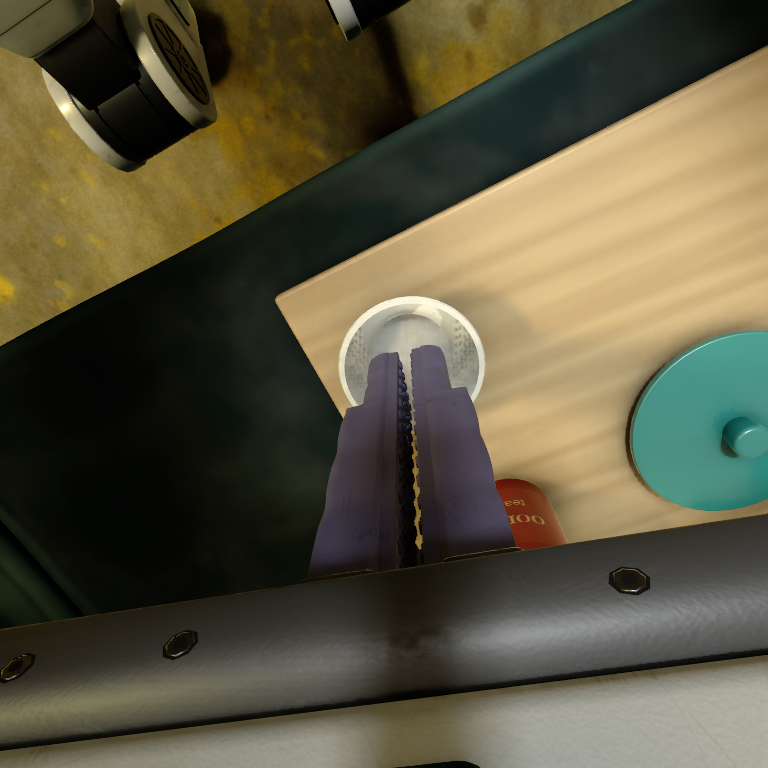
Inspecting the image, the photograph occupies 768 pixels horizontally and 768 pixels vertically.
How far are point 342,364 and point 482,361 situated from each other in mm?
55

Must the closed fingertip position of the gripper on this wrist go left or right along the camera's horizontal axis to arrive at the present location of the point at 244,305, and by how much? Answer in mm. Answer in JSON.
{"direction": "left", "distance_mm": 73}

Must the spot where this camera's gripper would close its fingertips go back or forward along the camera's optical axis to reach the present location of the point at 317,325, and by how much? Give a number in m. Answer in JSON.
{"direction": "forward", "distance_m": 0.036}

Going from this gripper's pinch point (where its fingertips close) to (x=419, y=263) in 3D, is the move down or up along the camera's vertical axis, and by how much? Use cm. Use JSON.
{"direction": "up", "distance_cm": 4.9}

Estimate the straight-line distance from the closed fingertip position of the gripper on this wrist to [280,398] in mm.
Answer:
85

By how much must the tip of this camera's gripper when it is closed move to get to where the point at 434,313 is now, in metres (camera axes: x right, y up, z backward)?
(0.010, 0.026, -0.010)

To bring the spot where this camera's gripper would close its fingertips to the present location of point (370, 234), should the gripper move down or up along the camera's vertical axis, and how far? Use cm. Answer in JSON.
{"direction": "up", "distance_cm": 6.2}

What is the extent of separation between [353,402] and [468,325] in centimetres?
5.5

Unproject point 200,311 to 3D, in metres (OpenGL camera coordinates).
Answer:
(-0.084, 0.033, -0.252)

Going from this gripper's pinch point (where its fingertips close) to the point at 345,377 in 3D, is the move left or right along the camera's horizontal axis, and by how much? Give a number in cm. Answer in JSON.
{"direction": "left", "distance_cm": 2.5}

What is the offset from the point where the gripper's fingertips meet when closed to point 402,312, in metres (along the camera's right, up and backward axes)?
(-0.003, 0.027, -0.017)

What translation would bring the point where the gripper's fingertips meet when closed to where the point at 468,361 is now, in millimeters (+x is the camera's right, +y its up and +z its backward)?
(24, 7, -14)

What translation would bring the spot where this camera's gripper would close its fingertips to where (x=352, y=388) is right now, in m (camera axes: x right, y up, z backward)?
(-0.023, -0.004, -0.015)

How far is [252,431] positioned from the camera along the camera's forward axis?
0.898ft

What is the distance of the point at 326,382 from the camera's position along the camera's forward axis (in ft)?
0.834

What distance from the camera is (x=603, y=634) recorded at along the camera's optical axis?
0.061m

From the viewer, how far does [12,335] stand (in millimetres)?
1055

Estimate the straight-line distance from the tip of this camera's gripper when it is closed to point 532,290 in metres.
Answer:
0.071

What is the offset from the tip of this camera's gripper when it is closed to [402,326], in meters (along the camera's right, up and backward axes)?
(-0.002, 0.022, -0.025)

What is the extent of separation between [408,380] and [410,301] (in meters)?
0.046
